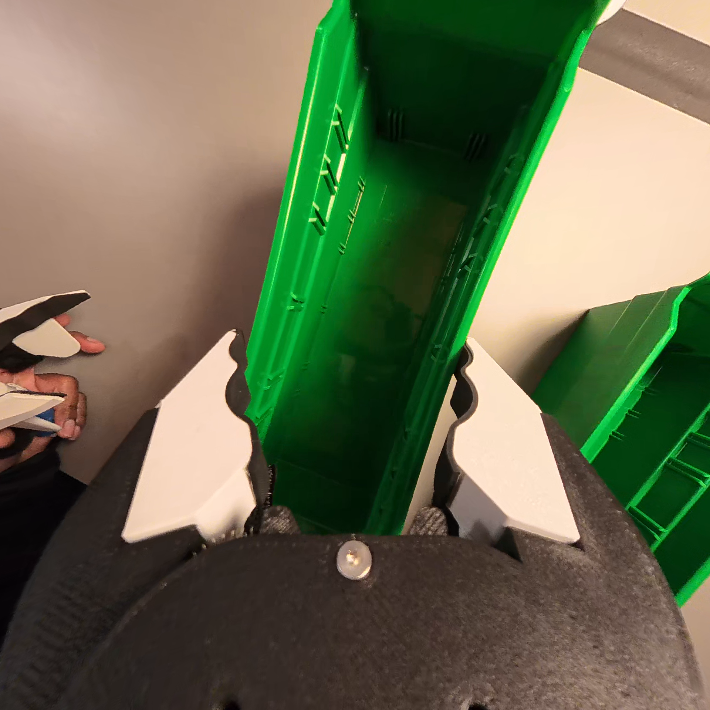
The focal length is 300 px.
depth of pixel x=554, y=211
0.256 meters
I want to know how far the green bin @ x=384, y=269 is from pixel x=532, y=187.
0.165 meters
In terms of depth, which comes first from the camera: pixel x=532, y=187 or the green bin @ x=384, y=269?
the green bin @ x=384, y=269
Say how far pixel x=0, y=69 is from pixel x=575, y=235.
0.562 meters
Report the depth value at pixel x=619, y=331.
0.206 meters
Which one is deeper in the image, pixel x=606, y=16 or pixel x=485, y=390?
pixel x=606, y=16
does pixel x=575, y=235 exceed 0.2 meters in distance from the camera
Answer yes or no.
yes
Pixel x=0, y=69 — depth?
0.289 meters
